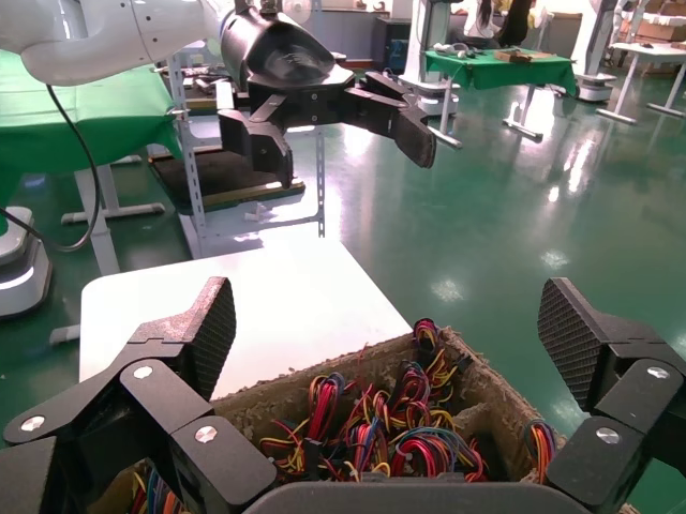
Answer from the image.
[request] The point at (642, 263) is less than 1.9 m from camera, true? Return a boolean.
[reply] false
[request] How far do you reckon the point at (254, 426) is from the point at (41, 202)?
[reply] 2.98 m
[request] i need the depth for the point at (41, 202)
[reply] 2.81 m
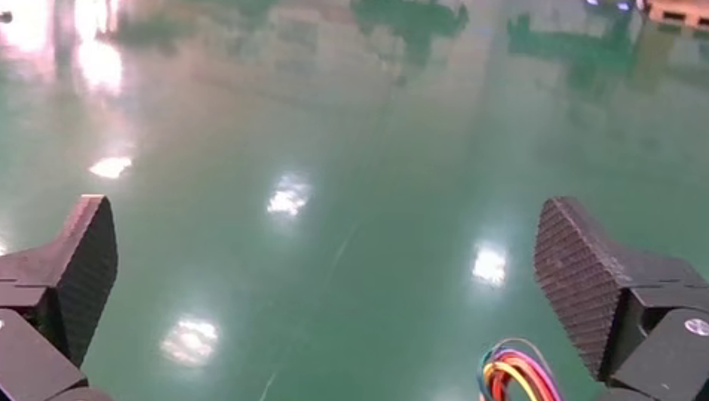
[request] The point at (219, 91) is less than 4 m from camera, true? Return a boolean.
[reply] true
[request] How far do you reckon the point at (287, 58) is from the point at (223, 299)?
[reply] 1.92 m
[request] i need the depth for the point at (223, 299)
[reply] 1.95 m
